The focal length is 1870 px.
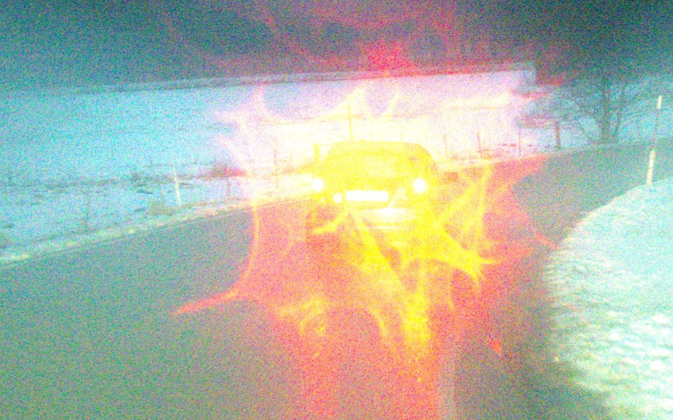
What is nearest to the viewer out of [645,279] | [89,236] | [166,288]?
[166,288]

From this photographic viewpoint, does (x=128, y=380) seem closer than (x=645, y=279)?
Yes

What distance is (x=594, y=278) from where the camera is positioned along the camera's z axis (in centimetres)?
2123

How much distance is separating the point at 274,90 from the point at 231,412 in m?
12.3

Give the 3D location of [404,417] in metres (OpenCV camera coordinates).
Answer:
(0.38, 1.17, 10.64)

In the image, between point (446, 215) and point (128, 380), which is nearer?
point (128, 380)

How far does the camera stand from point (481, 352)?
14121mm

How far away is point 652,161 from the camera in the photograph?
4537cm

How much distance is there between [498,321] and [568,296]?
2501 mm

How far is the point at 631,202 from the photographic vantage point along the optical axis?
38.5 meters

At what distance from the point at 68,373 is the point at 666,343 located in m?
5.04

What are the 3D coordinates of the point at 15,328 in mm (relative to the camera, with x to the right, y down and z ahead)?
(-2646, 972, 15347)

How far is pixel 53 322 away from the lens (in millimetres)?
15917

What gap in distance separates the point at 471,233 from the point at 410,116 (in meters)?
1.60

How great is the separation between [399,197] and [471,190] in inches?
34.4

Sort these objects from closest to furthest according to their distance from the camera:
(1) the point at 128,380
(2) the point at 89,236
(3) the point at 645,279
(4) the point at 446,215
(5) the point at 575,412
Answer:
(5) the point at 575,412 → (1) the point at 128,380 → (3) the point at 645,279 → (4) the point at 446,215 → (2) the point at 89,236

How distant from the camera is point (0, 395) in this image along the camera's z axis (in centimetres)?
1120

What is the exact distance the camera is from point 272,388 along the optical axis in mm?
11666

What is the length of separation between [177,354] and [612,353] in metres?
3.23

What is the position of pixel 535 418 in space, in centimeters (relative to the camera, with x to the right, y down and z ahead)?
(116, 122, 1102)

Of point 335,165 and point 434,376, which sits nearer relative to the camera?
point 434,376

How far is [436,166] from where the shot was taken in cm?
2266

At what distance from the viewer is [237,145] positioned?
74.5 ft
